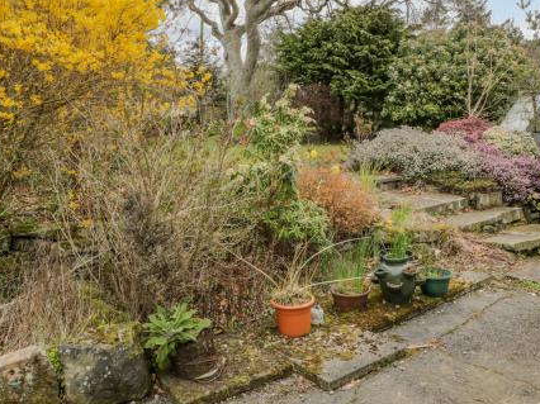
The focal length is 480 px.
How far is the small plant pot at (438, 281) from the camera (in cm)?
395.7
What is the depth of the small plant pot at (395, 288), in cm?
372.9
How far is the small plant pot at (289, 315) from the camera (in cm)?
323.6
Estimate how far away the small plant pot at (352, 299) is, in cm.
364.1
